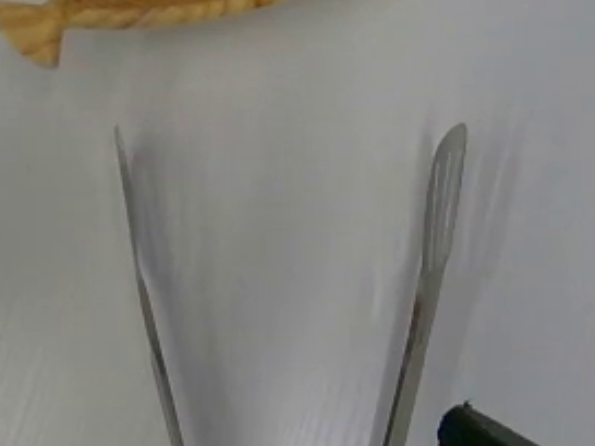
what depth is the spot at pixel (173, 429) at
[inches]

Looks like 12.6 in.

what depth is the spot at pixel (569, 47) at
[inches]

Looks like 14.6 in.

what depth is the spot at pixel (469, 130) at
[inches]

Looks like 14.1 in.

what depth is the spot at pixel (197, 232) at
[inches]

Looks like 13.3 in.

